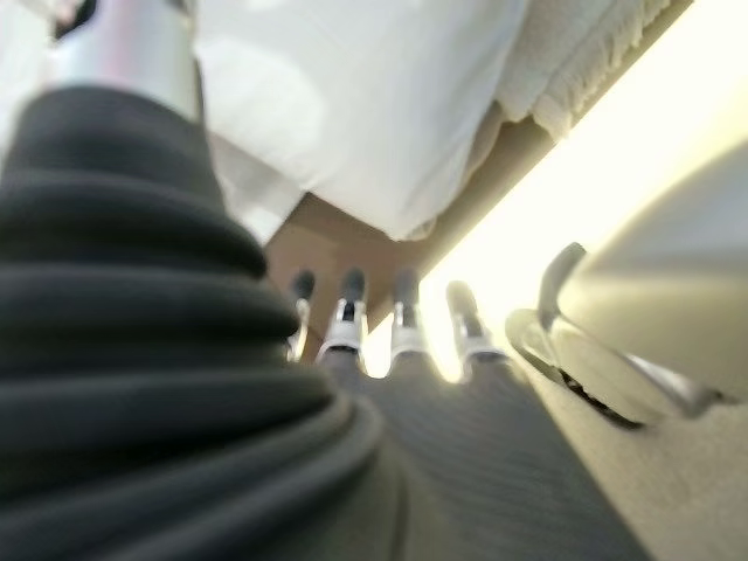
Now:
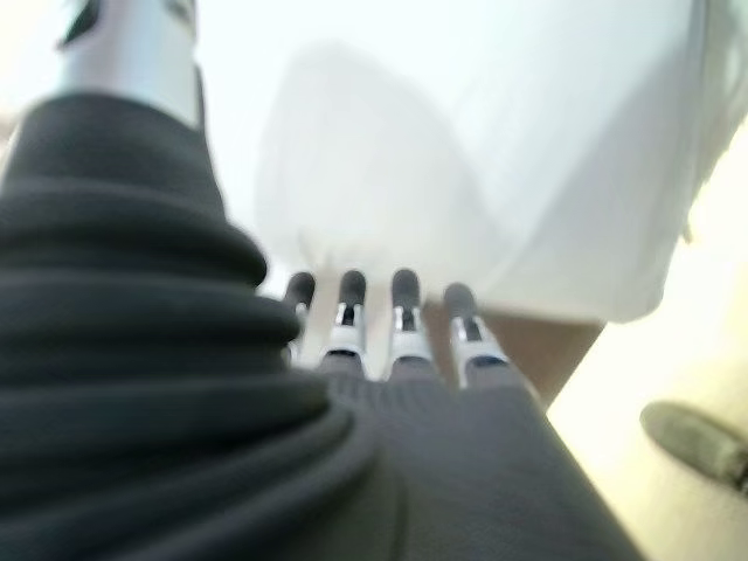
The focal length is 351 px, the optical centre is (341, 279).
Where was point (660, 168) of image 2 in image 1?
[494, 51]
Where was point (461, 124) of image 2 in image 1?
out of view
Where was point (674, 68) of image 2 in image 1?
out of view
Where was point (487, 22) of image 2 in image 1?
out of view
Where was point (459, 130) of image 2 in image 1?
out of view
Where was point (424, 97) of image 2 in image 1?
out of view
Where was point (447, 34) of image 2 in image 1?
out of view
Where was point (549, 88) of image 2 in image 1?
out of view
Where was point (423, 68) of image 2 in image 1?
out of view
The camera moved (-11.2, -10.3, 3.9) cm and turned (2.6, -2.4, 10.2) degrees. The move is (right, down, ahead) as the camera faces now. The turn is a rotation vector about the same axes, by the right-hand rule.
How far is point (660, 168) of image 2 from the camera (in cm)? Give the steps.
In image 1: (494, 51)
Lens distortion: small
Corrected for the turn = (494, 51) rotated by (-2.6, 2.4, -10.2) degrees = (466, 45)
Disparity in x = 466 − 660 = -194 px
Pixels from centre = 466 − 341 = 125 px
Depth = (focal length × move right − pixels from centre × move ahead) / disparity = (351 × (-11.2) − 125 × 3.9) / (-194) = (-3931.2 − 487.5) / (-194) = -4418.7 / (-194) = 22.8 cm
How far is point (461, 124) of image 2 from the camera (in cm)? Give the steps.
In image 1: out of view, so can't triangulate
Depth by eye ≈ 22.0 cm
